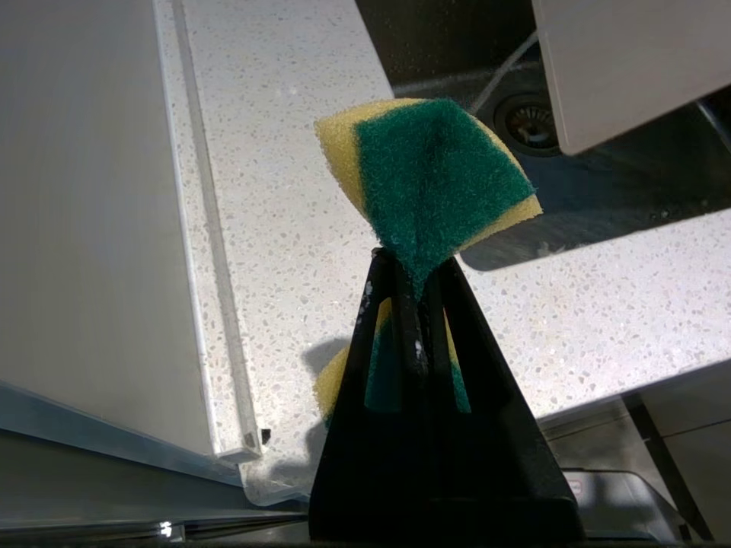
Please report the distance between the lens and the spot at pixel (314, 157). In inches, please. Round it. Write numbers in words.
=> Fifteen inches
Which one is closer up, the spot at pixel (504, 59) or the spot at pixel (308, 137)?
=> The spot at pixel (308, 137)
Tell me if the spot at pixel (540, 230) is nearer to the camera than 39 inches.
=> Yes
I want to know how far the spot at pixel (524, 38) is from the camera. In inches, please. Round it. Write numbers in words.
=> Twenty-seven inches
